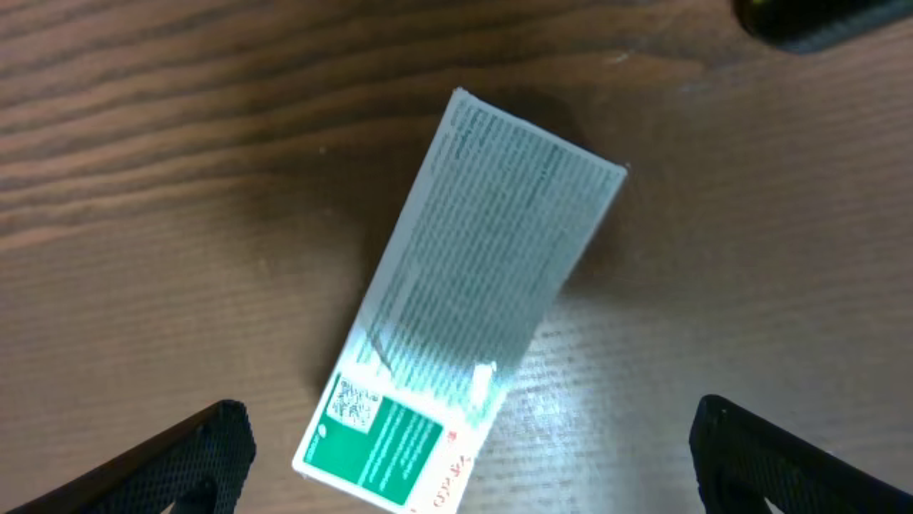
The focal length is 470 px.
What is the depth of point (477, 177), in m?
0.12
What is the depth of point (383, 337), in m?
0.13
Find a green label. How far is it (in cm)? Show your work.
Pixel: (373, 443)
Endpoints: (322, 419), (423, 465)
Apparent span = sqrt((423 - 322)^2 + (465 - 419)^2) = 111 px
True span ≈ 3.3 cm
Depth = focal length * true span / apparent span = 470 * 3.3 / 111 = 14.0 cm
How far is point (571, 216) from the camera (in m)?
0.12
